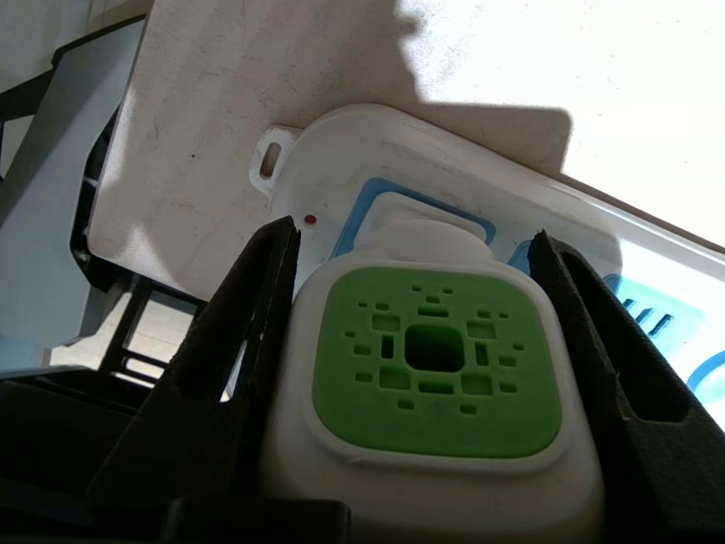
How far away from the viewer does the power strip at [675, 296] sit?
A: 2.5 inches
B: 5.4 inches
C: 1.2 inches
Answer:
B
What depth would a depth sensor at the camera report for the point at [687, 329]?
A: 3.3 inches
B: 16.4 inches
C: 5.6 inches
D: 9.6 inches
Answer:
C
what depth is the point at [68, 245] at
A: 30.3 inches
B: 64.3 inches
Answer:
A
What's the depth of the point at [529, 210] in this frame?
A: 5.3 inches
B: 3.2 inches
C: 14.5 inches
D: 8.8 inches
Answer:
A
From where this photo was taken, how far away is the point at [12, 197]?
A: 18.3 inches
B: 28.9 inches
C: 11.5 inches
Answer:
B
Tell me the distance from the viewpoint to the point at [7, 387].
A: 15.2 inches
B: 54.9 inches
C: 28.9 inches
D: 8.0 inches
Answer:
A
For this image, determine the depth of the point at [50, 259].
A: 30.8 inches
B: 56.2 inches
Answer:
A
